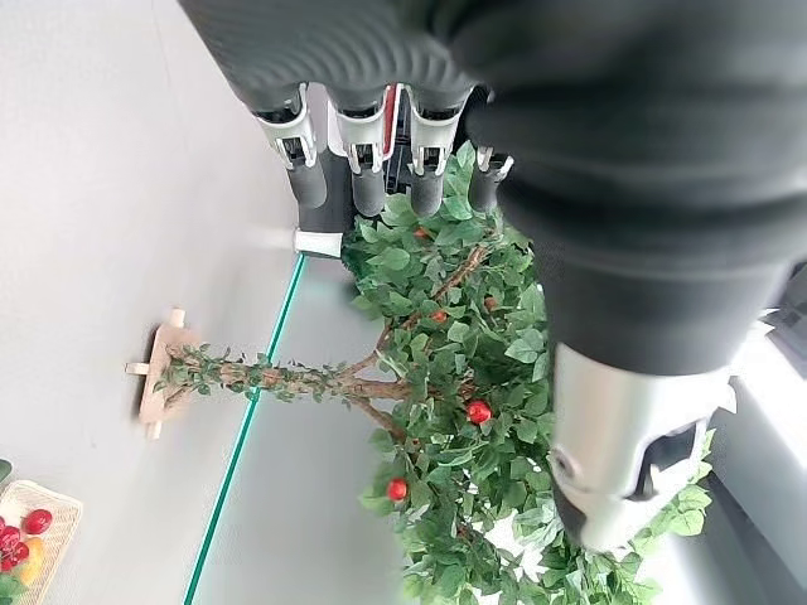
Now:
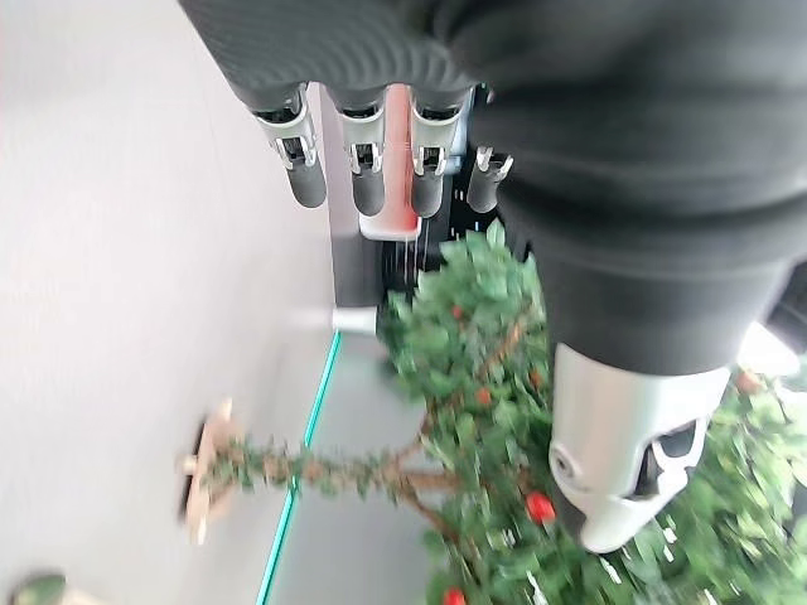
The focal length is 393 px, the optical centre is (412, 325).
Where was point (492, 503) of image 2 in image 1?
[436, 407]
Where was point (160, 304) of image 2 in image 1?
[97, 196]
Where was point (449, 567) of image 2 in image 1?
[394, 459]
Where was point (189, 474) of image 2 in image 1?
[142, 374]
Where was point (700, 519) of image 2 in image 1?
hidden
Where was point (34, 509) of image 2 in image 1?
out of view
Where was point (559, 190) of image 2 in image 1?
on the gripper
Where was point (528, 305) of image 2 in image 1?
[491, 232]
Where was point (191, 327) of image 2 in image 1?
[134, 226]
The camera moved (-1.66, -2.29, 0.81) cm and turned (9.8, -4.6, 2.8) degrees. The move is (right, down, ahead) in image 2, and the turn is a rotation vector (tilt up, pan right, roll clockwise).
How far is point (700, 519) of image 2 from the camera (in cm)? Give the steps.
In image 1: hidden, so can't triangulate
Estimated depth ≈ 43.4 cm
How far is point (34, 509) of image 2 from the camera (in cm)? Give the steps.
In image 1: out of view, so can't triangulate
Estimated depth ≈ 32.7 cm
